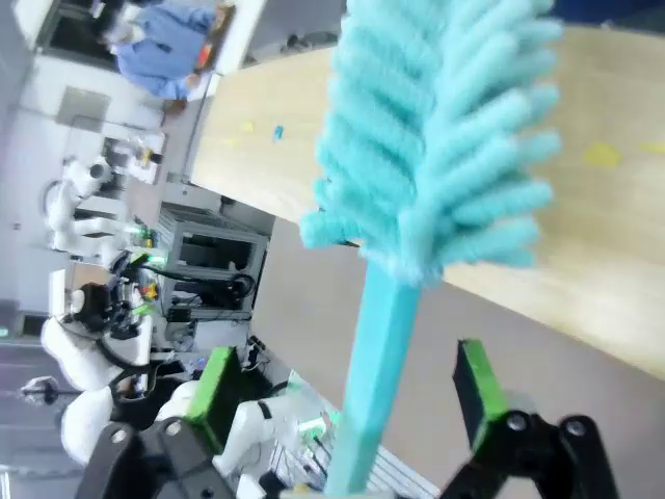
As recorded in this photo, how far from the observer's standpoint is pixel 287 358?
92.8 cm

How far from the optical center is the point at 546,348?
47.6cm

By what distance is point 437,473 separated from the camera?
22.77 inches

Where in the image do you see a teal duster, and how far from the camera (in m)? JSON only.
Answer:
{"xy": [447, 136], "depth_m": 0.139}

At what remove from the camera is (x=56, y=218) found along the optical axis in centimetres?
150.6

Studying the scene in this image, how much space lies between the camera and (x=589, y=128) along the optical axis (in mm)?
176

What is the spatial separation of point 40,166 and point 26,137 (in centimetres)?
51.3

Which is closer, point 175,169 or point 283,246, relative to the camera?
point 283,246

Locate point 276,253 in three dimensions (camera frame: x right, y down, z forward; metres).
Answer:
(-0.150, -0.010, 1.004)

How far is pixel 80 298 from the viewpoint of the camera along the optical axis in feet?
1.760

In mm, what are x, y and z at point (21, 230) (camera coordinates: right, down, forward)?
(-4622, -397, 4184)

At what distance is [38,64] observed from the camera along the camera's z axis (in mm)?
3741

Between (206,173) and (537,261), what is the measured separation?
0.517m

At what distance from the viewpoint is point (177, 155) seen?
6.537 ft

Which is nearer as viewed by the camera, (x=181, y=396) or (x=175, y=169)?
(x=181, y=396)

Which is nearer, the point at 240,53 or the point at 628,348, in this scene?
the point at 628,348

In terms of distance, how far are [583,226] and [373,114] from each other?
0.137m

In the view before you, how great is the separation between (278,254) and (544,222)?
2.752ft
